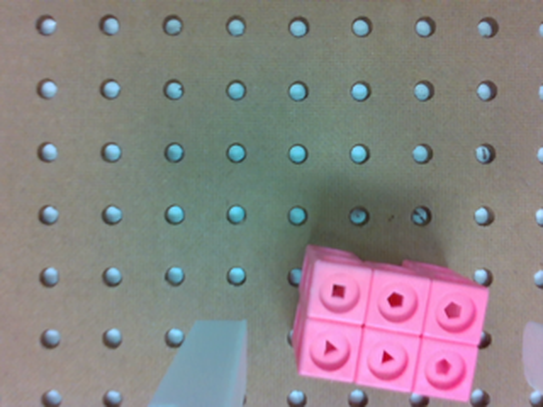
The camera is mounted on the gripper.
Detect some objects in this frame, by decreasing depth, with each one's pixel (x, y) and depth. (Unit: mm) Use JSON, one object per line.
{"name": "pink plastic block", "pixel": [313, 253], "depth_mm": 192}
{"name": "pink plastic block", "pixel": [445, 370], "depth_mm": 181}
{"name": "pink plastic block", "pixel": [338, 292], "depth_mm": 181}
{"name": "pink plastic block", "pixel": [397, 301], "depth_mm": 181}
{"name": "pink plastic block", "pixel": [455, 311], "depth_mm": 180}
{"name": "pink plastic block", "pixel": [326, 350], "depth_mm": 179}
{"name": "pink plastic block", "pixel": [387, 360], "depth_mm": 179}

